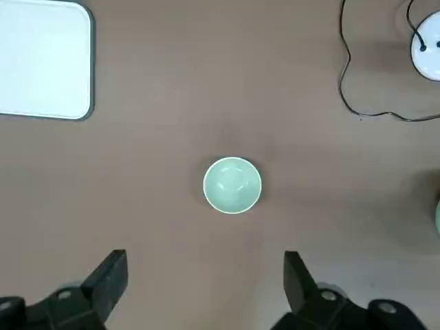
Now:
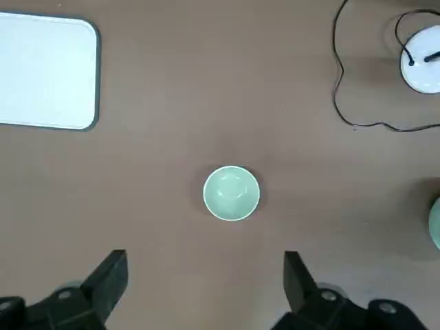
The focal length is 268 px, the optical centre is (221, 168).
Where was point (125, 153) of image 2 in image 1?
[122, 144]
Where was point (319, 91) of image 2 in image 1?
[324, 79]
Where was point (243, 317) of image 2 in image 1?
[244, 311]
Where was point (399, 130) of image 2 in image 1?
[408, 120]
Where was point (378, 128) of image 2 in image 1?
[385, 118]
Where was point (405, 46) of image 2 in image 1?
[417, 30]
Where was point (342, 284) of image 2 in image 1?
[345, 278]
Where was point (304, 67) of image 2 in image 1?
[309, 53]
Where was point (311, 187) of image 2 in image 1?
[315, 179]
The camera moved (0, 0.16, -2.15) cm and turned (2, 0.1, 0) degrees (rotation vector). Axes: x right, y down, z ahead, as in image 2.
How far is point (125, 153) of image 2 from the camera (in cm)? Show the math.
Match in image 1: (122, 144)
Lens distortion: small
Corrected for the turn = (122, 144) rotated by (-2, -0.1, 0) degrees = (122, 153)
Parallax in x = 122 − 125 = -3 px, too small to triangulate
Depth by eye ≈ 62.2 cm
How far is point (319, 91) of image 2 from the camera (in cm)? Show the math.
Match in image 1: (324, 79)
Lens distortion: small
Corrected for the turn = (324, 79) rotated by (-2, -0.1, 0) degrees = (322, 89)
Parallax in x = 322 − 319 = 3 px, too small to triangulate
Depth by eye ≈ 59.4 cm
